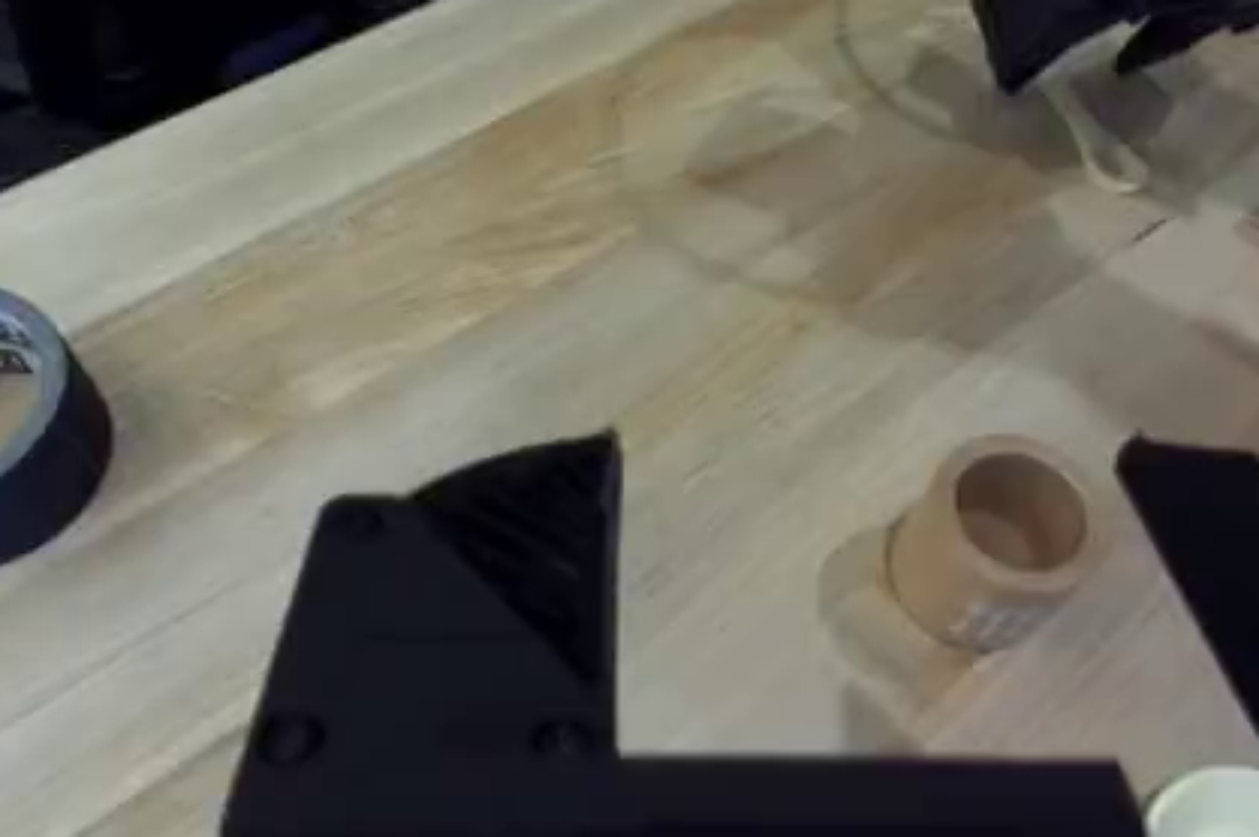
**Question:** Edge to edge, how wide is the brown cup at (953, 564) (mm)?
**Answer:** 76

